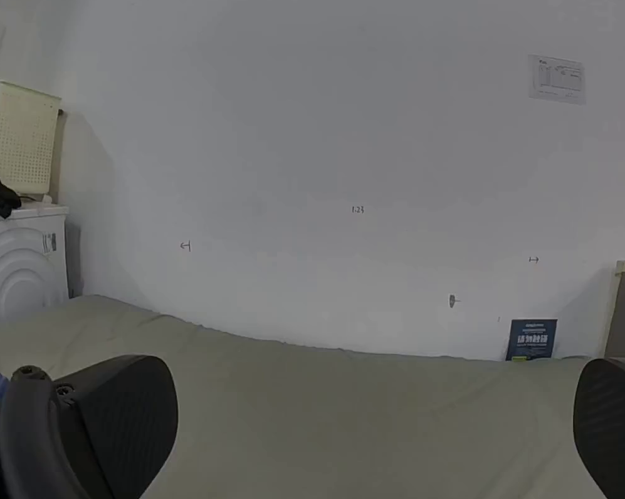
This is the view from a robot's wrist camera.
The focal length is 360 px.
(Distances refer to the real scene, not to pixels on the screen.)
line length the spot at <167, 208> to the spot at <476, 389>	1243 millimeters
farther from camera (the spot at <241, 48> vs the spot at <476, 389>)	the spot at <241, 48>
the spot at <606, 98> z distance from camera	880 millimeters
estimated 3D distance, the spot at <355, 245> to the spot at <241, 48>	842 millimeters
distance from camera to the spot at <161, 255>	1380 millimeters
